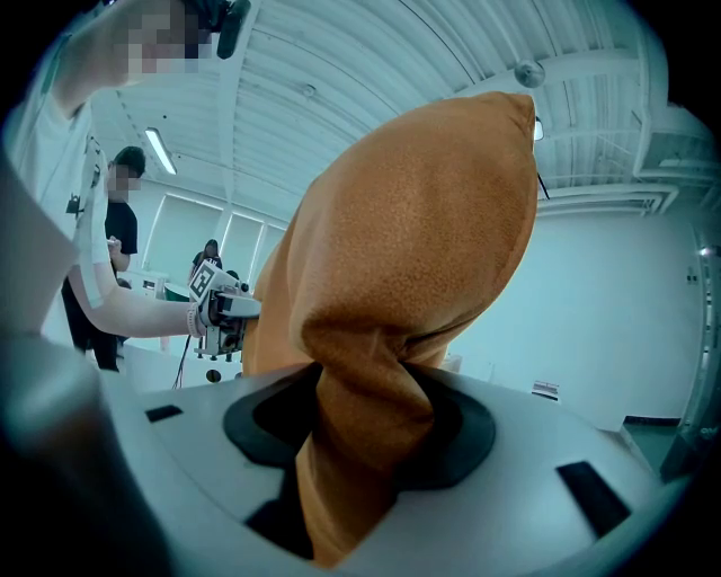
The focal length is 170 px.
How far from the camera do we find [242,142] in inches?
65.09

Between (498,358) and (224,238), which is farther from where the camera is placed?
(224,238)

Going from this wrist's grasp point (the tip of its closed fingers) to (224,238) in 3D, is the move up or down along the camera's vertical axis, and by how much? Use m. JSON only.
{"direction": "up", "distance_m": 1.065}

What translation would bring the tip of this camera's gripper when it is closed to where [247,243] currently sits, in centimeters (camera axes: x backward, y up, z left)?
(-345.8, 97.5, 268.6)

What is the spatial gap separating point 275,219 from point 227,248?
1.37 metres

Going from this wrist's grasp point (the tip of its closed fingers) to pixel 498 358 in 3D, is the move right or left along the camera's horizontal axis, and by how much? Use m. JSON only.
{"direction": "right", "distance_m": 1.661}

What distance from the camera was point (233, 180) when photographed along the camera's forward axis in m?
2.49

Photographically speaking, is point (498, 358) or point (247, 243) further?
point (247, 243)

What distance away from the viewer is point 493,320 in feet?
5.79

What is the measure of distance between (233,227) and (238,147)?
6.936 feet

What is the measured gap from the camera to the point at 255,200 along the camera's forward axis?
3.31m

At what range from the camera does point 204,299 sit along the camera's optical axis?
0.21 metres

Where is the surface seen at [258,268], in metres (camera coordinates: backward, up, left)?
(-3.683, 0.330, 2.420)

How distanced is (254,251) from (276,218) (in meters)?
0.99

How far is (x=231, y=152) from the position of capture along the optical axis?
1.73 metres

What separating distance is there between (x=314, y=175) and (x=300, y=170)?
0.24 metres

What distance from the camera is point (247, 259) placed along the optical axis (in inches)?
141.32

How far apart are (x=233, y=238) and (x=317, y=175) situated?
257.4 cm

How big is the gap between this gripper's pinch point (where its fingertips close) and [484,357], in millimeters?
2164

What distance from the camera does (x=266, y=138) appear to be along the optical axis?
63.72 inches

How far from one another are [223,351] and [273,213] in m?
4.24

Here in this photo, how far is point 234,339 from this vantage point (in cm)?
24.2

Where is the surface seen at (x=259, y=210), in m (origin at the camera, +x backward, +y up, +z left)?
(-3.418, 1.674, 2.324)

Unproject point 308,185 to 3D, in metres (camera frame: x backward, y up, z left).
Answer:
(-2.637, 1.681, 0.903)
